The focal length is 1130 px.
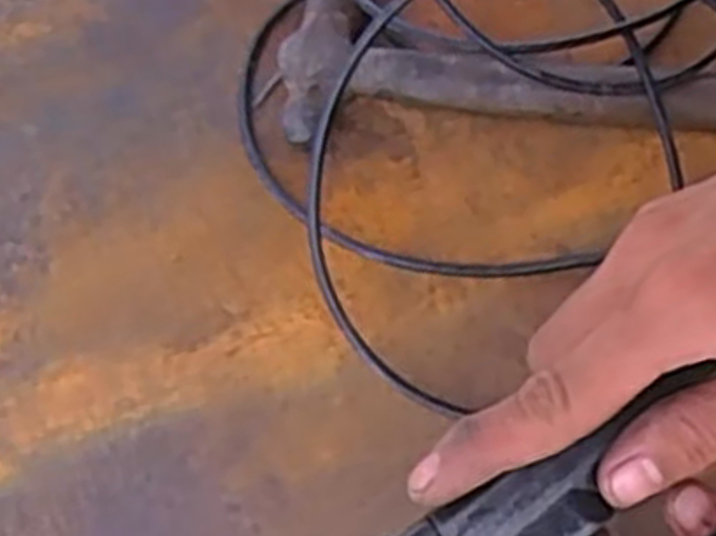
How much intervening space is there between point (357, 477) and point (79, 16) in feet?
0.857

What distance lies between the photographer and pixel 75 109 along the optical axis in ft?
1.717

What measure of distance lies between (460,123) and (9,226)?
201 mm

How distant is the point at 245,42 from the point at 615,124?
178 millimetres

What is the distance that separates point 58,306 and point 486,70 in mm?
206

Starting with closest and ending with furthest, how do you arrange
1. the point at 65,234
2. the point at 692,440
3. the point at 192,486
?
the point at 692,440, the point at 192,486, the point at 65,234

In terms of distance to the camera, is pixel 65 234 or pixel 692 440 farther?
pixel 65 234

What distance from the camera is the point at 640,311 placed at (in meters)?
0.296

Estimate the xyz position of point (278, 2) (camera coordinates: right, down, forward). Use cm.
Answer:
(-3.8, -12.9, 54.4)

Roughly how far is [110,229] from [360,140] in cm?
11.5

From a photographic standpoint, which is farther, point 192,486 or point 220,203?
point 220,203

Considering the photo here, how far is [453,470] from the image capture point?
12.26 inches

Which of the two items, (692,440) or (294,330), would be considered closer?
(692,440)

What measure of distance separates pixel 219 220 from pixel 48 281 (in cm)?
7.4

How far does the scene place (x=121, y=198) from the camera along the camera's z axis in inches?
19.77

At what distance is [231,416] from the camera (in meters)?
0.458

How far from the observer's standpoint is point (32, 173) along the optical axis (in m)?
0.506

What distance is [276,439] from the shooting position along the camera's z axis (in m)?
0.453

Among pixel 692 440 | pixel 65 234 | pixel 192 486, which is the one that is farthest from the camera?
pixel 65 234

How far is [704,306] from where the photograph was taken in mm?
288

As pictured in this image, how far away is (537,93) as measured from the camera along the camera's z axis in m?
0.486

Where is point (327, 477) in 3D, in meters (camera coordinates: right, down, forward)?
(-0.011, 0.079, 0.444)

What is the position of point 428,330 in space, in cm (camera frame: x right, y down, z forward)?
(3.0, 2.6, 47.1)
